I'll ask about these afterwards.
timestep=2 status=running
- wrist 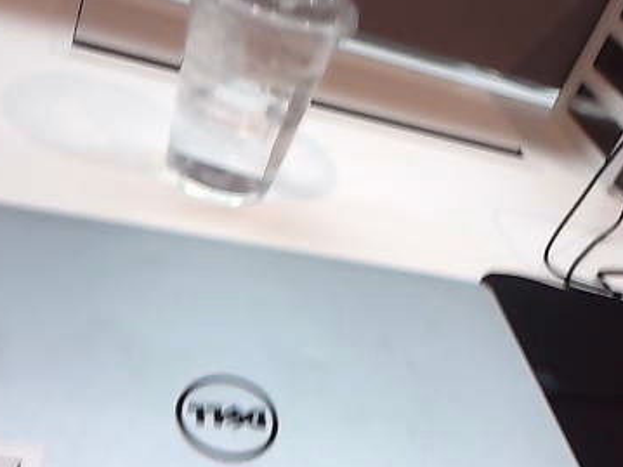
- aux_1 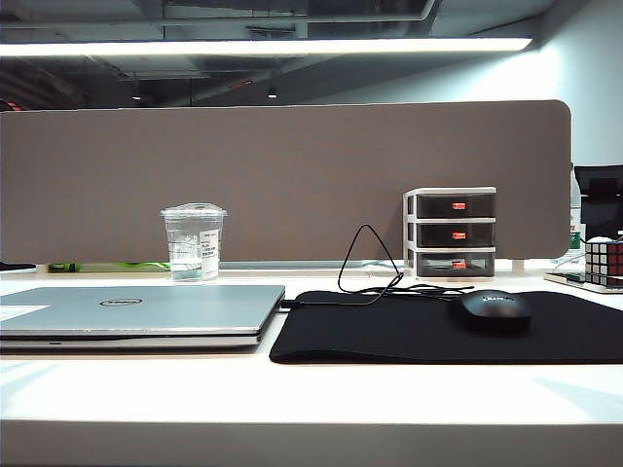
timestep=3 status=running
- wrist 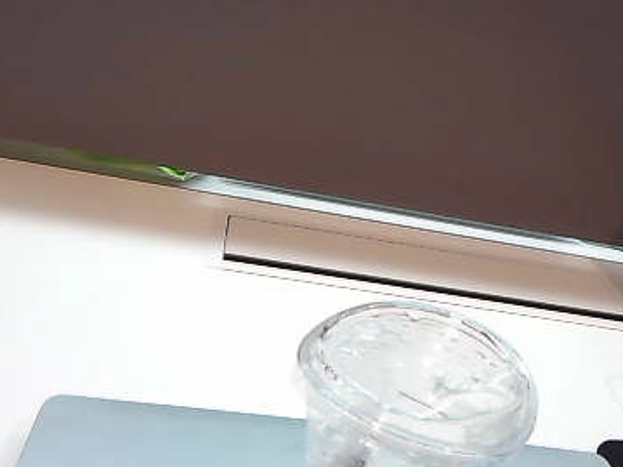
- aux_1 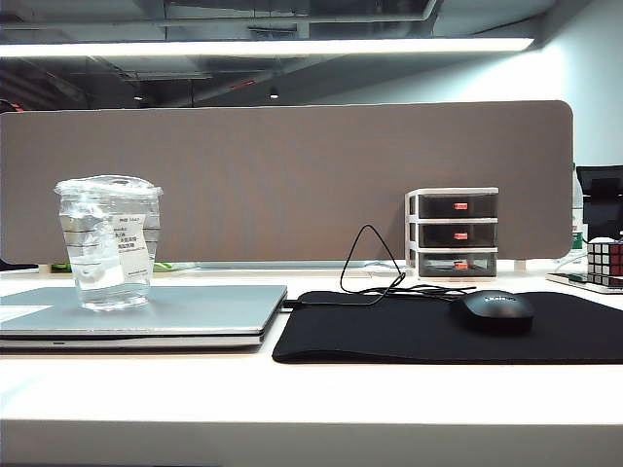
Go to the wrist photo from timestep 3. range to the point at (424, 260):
72.2 centimetres
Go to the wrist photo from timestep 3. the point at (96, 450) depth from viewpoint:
39.8 centimetres
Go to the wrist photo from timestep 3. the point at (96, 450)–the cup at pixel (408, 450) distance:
19.7 centimetres
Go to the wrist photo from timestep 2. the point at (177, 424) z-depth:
30.0 centimetres
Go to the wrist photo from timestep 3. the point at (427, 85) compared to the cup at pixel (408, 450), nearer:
The cup at pixel (408, 450)
